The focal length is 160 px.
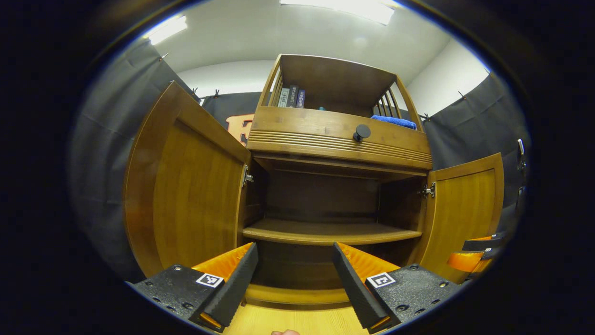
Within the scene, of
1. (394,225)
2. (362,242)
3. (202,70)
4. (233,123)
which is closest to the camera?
(362,242)

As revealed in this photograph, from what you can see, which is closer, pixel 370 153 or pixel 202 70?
pixel 370 153

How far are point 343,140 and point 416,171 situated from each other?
9.46 inches

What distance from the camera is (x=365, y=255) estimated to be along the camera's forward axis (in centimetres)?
9.3

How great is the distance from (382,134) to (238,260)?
40.5cm

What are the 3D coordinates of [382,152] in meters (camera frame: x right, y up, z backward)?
(0.206, 0.043, -0.328)

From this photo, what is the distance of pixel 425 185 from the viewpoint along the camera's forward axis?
0.33m

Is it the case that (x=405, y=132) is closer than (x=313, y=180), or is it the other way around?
(x=405, y=132)

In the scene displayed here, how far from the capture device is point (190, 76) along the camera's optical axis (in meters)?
1.51

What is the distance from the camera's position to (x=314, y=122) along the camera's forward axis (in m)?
0.35

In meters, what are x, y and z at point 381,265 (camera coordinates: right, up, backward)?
(0.059, -0.076, -0.072)

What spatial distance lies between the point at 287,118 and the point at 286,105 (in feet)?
1.00

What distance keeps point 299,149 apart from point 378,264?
28.8cm

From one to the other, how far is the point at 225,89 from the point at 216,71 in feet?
2.92

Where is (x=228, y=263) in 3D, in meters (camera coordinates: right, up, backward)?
(-0.053, -0.084, -0.086)

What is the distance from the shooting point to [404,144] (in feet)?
1.09

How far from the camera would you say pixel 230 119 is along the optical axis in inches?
38.21

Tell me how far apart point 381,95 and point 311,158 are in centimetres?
67.0

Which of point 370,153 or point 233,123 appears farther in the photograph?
point 233,123

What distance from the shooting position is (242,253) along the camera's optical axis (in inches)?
4.31

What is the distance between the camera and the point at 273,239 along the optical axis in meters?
0.32

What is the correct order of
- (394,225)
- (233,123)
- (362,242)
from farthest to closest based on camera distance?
(233,123) > (394,225) > (362,242)

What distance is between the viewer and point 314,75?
1.954ft
